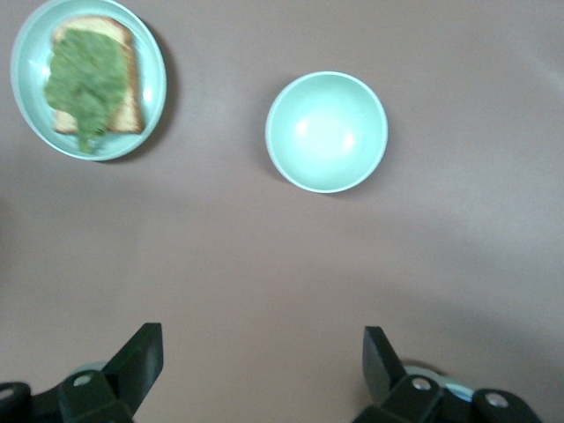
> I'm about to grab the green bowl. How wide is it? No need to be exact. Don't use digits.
Fourteen centimetres.
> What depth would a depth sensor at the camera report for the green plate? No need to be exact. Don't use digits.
Forty-four centimetres.
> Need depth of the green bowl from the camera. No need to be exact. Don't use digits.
Forty-three centimetres.
